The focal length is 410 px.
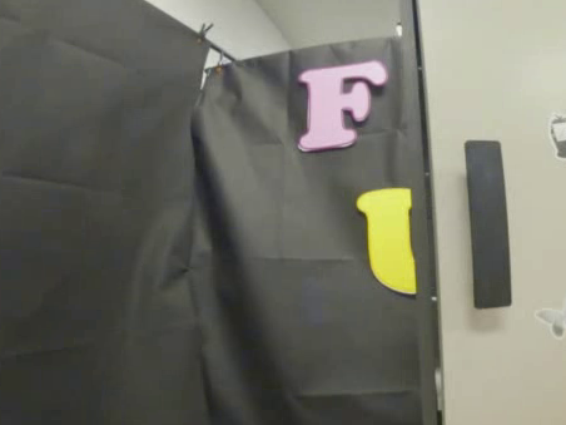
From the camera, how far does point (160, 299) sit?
967 mm

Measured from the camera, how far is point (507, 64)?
11.88 inches

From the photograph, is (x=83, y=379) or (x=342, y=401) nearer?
(x=83, y=379)

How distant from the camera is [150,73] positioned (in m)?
1.12

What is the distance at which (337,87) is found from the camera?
1.21 meters

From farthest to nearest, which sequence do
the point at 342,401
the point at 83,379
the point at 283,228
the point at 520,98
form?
the point at 283,228, the point at 342,401, the point at 83,379, the point at 520,98

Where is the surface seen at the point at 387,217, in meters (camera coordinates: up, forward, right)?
(-0.014, 1.011, 0.269)

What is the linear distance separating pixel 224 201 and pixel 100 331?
1.713 feet

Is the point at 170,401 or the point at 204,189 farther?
the point at 204,189

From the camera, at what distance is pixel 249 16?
223.8 centimetres

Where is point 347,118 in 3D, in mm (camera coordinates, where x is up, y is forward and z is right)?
(321, 1164, 181)

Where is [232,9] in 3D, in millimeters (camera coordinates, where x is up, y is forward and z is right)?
(1344, 2099, -389)

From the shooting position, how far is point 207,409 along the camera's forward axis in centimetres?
94.4

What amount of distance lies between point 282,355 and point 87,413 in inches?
20.30

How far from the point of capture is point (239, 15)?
218.8 centimetres

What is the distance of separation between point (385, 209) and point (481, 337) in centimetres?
77.5

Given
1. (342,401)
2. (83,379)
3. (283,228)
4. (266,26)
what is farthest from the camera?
(266,26)

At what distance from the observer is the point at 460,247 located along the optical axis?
0.28 meters

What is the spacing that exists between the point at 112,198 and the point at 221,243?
0.33 metres

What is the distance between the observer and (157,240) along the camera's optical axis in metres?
1.02

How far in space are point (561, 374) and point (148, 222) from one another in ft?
3.19

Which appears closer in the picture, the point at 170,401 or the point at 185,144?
the point at 170,401

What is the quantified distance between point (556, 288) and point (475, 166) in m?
0.13
